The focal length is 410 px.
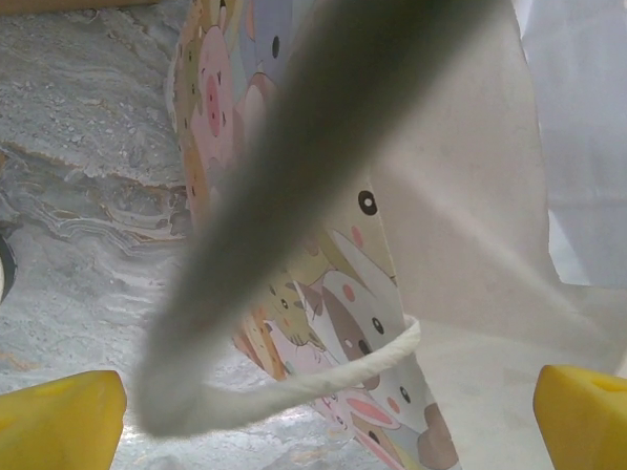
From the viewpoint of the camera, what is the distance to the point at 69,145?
298 millimetres

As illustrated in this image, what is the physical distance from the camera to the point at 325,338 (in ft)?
0.445

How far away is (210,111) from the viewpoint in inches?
7.49

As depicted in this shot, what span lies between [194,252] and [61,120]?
0.439ft

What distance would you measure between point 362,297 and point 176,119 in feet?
0.692

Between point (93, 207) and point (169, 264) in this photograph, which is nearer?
point (93, 207)

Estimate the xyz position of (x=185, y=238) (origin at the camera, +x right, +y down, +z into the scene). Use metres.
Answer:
(-0.103, 0.003, 0.332)

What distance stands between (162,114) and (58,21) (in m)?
0.091

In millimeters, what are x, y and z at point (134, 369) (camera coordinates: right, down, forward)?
(-137, 104, 316)

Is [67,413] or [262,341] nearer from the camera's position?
[67,413]

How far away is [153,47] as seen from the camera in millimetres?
322

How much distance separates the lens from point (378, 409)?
0.413 feet

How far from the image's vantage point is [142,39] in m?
0.319

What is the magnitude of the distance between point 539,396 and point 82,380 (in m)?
0.098

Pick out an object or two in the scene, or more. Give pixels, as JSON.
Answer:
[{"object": "white rope handle", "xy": [295, 388]}]

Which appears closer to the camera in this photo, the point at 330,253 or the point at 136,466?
the point at 330,253

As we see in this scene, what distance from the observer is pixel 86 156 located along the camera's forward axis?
0.302 m

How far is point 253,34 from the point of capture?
0.132 meters
